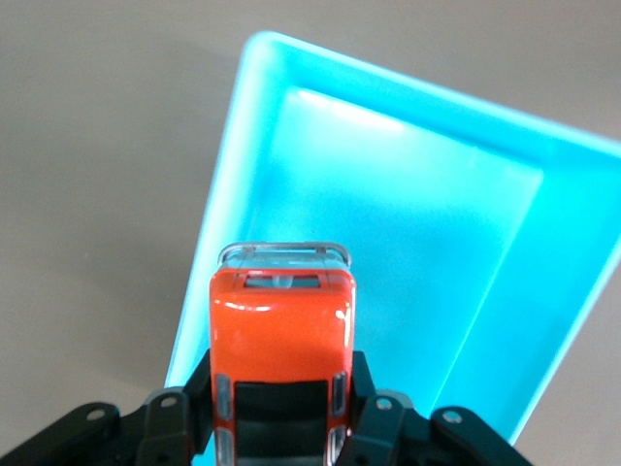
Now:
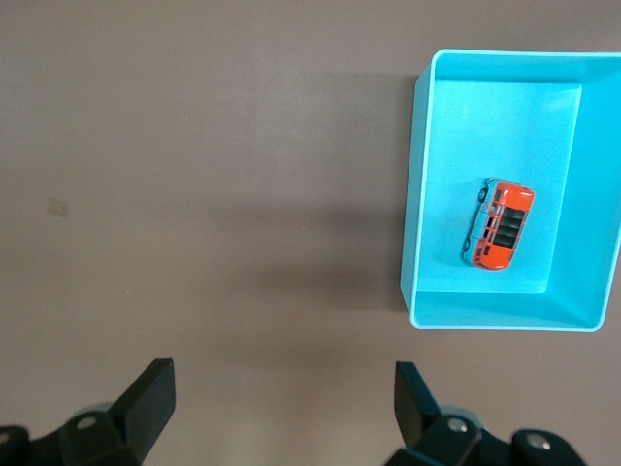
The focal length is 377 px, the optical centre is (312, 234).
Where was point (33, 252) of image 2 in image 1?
out of view
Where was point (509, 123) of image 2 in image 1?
[419, 193]
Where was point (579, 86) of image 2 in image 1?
[540, 171]
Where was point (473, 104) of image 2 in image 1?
[371, 147]
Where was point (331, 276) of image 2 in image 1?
[114, 328]
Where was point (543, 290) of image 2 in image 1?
hidden
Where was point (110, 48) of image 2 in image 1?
out of view
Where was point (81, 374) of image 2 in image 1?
out of view
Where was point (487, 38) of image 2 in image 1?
[416, 50]
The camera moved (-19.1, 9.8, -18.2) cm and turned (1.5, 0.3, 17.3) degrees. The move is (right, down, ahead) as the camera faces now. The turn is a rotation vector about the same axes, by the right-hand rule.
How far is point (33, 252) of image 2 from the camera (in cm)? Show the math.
Match in image 1: out of view, so can't triangulate
Depth by eye ≈ 54.7 cm
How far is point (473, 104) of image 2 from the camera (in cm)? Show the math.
Match in image 1: (371, 147)
Lens distortion: small
Without the rotation = (371, 147) rotated by (-1.5, -0.3, -17.3) degrees = (342, 144)
Parallax in x = 342 − 473 = -131 px
Pixels from centre = 342 − 312 = 30 px
Depth = (focal length × move right − pixels from centre × move ahead) / parallax = (377 × (-19.1) − 30 × (-18.2)) / (-131) = (-7200.7 − (-546)) / (-131) = -6654.7 / (-131) = 50.8 cm
